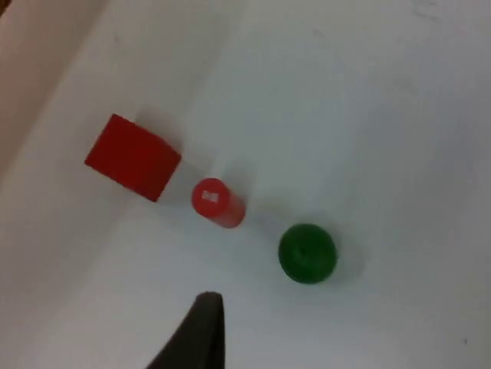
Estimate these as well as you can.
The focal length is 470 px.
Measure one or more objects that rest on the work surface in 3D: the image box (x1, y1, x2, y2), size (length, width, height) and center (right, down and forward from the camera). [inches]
1. red cylinder: [192, 178, 246, 228], [1.2, 1.1, 2.4], [-0.7, 0.7, 14.2] in
2. red cube: [85, 115, 181, 202], [2.0, 1.8, 2.0], [-3.5, -0.8, 15.3] in

